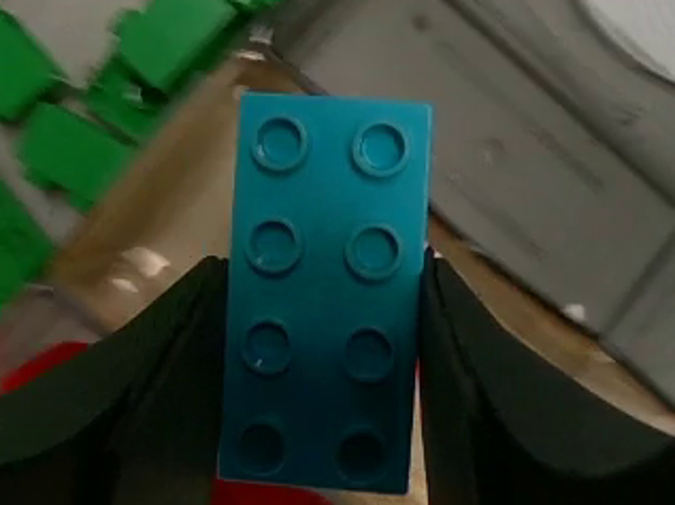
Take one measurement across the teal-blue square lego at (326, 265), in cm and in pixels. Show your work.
Real size ≈ 6.0 cm
Endpoints: (312, 485), (338, 98)
Size in the image = √((338 - 312)² + (485 - 98)²) = 388 px
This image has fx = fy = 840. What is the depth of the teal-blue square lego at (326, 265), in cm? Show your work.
Depth = focal length · real size / size in the image = 840 · 6.0 / 388 = 13.0 cm
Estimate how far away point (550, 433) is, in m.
0.074
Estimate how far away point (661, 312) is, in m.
0.280
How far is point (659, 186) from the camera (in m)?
0.293
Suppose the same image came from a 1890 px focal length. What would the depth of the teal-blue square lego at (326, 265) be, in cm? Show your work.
Depth = focal length · real size / size in the image = 1890 · 6.0 / 388 = 29.2 cm
